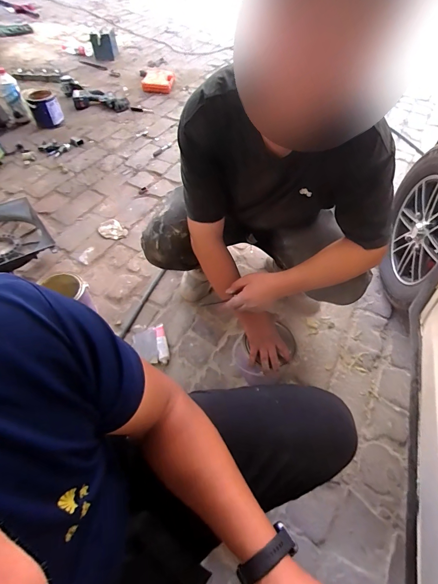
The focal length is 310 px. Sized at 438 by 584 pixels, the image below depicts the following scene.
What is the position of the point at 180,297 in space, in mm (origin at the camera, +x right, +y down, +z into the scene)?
(-146, 22, 1182)

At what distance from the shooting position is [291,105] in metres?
0.54

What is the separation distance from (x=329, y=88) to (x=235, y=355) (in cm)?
76.5

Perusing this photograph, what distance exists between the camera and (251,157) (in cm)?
66.4

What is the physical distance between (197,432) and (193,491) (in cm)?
7.4

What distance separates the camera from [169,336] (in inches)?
42.40

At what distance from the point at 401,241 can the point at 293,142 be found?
760 millimetres

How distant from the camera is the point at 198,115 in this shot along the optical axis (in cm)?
64.9

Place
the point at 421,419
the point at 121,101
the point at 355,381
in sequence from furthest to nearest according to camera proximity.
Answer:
the point at 121,101, the point at 355,381, the point at 421,419

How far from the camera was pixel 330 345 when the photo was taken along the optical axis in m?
1.09

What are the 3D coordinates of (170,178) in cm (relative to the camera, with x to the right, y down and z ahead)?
(-24.9, -58.6, 162.9)

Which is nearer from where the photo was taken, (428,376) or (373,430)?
(428,376)

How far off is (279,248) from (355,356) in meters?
0.47

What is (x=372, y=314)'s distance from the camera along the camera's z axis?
1.18 m

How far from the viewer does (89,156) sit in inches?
68.10

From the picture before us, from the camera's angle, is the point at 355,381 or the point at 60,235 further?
the point at 60,235

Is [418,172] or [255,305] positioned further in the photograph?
[418,172]

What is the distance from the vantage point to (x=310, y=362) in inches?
41.94

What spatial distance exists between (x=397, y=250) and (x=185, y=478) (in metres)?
1.09

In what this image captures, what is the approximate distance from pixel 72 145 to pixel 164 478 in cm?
183.7

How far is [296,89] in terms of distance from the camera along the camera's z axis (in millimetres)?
518

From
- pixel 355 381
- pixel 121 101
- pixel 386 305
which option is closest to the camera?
pixel 355 381

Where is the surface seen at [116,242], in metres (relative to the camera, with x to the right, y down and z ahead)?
(-0.435, -0.209, 1.331)
